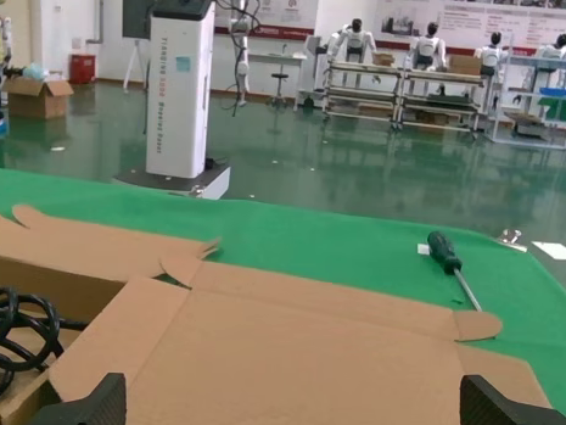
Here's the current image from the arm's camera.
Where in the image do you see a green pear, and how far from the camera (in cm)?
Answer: green pear not found
